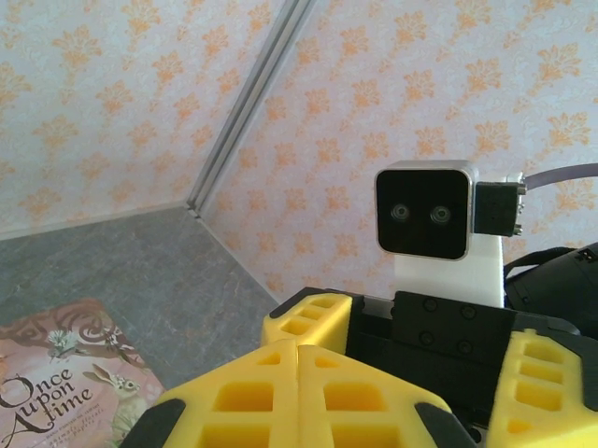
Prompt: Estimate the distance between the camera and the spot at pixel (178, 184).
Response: approx. 80.6 centimeters

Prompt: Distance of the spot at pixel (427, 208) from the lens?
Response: approx. 16.3 centimeters

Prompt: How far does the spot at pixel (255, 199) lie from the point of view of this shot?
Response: approx. 81.4 centimeters

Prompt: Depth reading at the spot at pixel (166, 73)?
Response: approx. 58.0 centimeters

